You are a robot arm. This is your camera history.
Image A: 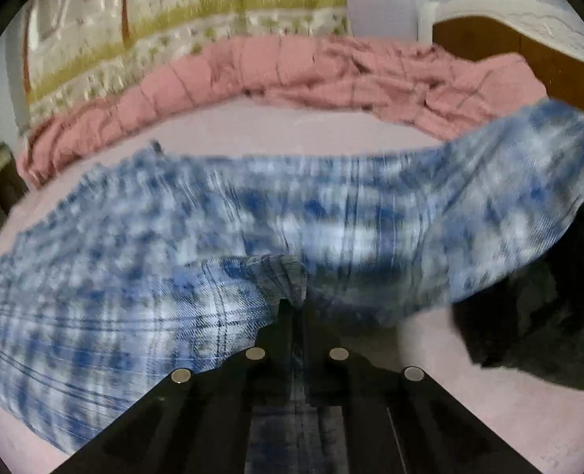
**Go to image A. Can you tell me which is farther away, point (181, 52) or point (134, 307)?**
point (181, 52)

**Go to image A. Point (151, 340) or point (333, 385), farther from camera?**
point (151, 340)

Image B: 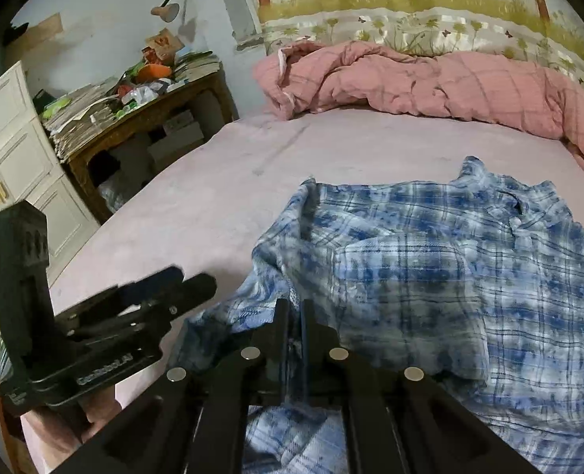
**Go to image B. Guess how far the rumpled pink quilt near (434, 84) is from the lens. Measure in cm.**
43cm

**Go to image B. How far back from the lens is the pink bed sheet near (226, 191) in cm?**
41cm

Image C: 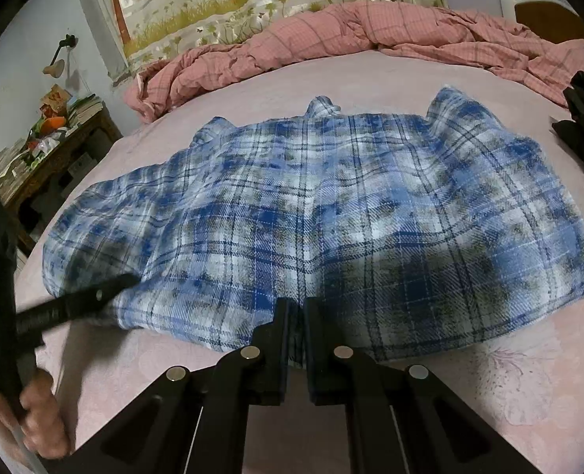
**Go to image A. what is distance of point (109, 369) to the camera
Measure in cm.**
12cm

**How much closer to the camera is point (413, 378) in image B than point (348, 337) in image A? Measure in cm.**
7cm

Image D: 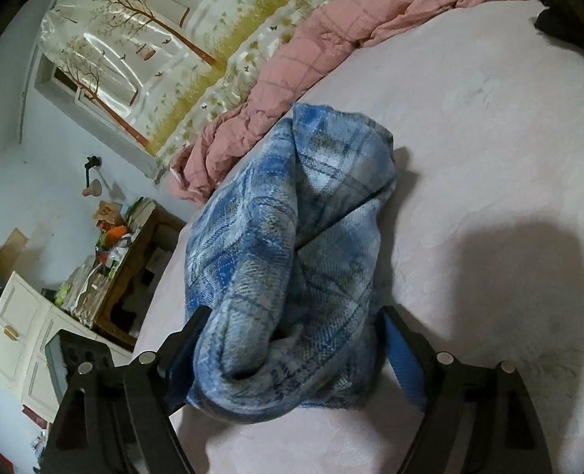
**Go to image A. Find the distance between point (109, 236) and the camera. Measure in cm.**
23cm

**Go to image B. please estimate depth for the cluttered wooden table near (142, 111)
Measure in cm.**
79cm

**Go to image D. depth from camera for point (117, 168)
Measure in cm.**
128cm

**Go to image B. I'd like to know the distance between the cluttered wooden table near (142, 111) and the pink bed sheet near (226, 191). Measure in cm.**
80cm

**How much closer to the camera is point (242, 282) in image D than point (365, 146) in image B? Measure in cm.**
33cm

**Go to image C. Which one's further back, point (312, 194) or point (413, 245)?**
point (312, 194)

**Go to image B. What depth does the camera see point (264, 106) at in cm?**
82cm

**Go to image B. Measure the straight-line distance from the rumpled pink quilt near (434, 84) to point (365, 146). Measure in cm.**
29cm

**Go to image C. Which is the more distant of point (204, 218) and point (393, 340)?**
point (204, 218)

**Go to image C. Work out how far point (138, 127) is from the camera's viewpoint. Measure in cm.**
77cm

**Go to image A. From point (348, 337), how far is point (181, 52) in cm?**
95cm

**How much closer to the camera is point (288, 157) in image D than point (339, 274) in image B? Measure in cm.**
8cm

